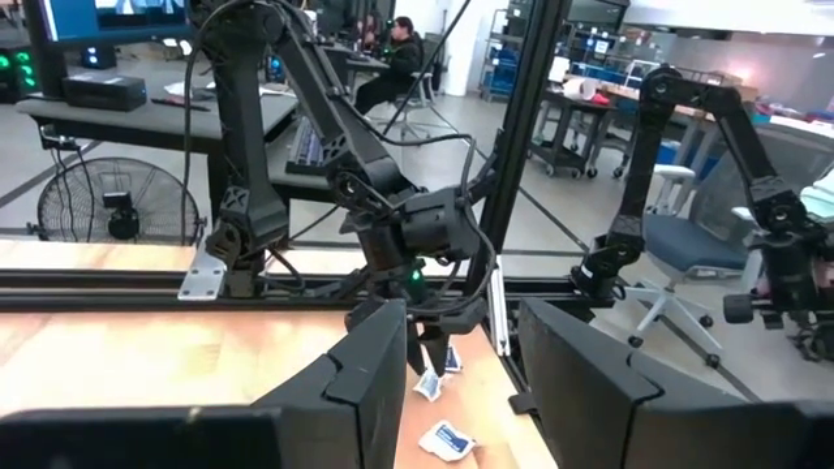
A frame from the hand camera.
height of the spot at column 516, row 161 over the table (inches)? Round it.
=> 10 inches
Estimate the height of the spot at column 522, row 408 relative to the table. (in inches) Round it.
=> 0 inches
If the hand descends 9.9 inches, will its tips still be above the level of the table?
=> Yes
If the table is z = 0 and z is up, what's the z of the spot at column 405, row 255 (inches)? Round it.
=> 7 inches
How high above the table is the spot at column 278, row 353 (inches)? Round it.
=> 0 inches
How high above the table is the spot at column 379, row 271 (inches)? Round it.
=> 6 inches
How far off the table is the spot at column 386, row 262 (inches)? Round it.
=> 6 inches
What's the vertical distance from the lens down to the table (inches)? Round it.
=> 17 inches
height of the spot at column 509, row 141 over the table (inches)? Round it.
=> 11 inches
